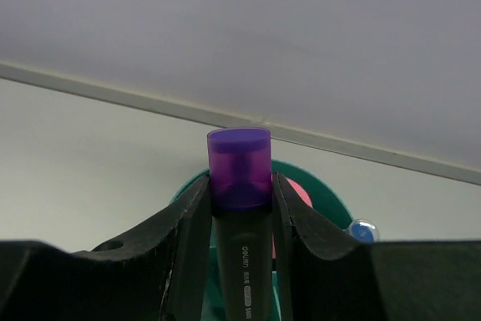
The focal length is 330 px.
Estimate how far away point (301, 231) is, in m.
0.085
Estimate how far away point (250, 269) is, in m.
0.142
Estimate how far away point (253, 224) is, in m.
0.133
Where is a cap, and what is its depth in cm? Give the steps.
Location: (238, 150)
Endpoints: (210, 169), (271, 167)
Apparent span = sqrt((271 - 210)**2 + (169 - 167)**2) = 61 px
Physical span ~ 2.5 cm
Depth = focal length * physical span / apparent span = 330 * 2.5 / 61 = 13.5 cm
